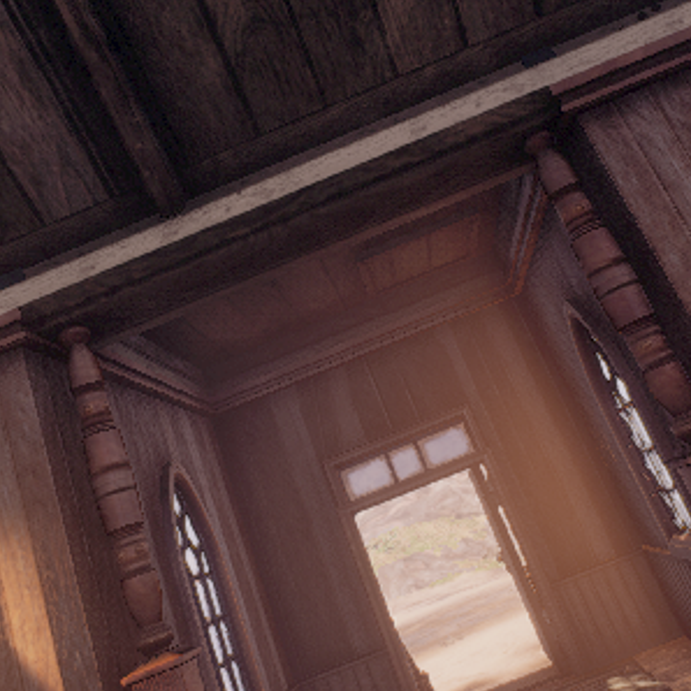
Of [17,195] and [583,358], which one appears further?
[583,358]

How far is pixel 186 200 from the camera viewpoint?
490 cm

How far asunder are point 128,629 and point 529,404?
4.91 m

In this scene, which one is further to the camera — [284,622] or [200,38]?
[284,622]

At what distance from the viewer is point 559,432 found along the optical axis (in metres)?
8.09

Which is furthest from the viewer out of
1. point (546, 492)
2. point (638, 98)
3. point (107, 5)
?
point (546, 492)

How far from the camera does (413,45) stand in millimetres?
4632

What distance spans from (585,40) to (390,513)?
3703cm

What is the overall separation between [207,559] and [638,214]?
15.4 ft

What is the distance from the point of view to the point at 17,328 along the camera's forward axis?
186 inches

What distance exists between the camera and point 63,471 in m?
4.71

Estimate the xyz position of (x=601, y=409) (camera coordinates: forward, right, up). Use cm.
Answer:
(673, 227, -54)

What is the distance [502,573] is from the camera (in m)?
29.2

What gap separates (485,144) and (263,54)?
152 cm

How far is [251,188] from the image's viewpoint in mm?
4672

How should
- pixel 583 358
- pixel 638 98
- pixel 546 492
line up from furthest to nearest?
1. pixel 546 492
2. pixel 583 358
3. pixel 638 98

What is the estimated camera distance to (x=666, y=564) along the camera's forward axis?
7.00 m

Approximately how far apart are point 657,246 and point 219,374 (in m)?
5.52

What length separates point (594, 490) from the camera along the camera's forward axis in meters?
7.93

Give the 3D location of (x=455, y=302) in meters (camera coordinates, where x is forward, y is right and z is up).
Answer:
(8.44, 1.24, 0.52)

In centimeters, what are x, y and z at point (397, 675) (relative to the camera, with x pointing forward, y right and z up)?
(774, 51, -327)

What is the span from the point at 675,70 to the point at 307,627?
631cm
